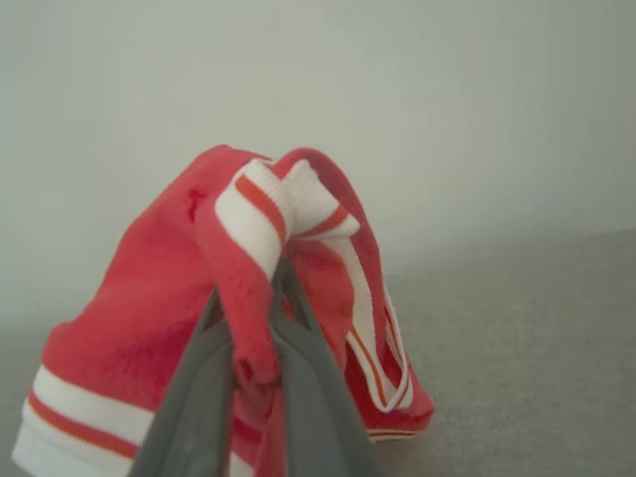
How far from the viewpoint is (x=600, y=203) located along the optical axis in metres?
0.474

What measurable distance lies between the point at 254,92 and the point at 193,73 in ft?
0.221

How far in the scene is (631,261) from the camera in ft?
1.100

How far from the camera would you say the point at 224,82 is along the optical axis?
1.379 feet

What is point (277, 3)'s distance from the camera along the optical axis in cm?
38.7

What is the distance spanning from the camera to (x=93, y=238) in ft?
1.650

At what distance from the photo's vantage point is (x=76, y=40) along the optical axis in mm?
399

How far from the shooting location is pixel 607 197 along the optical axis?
0.471 m

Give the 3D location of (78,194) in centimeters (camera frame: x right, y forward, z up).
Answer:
(-30.2, 47.6, 5.6)

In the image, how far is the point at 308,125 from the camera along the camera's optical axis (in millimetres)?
441

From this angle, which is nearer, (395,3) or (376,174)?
(395,3)

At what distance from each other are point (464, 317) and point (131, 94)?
15.77 inches

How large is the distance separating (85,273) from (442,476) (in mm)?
511

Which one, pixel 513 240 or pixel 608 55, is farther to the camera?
pixel 513 240

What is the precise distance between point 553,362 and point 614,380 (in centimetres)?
3.1

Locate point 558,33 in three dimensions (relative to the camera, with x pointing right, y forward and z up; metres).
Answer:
(0.224, 0.400, 0.191)

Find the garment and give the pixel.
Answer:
(132, 326)

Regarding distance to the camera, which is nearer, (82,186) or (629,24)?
(629,24)
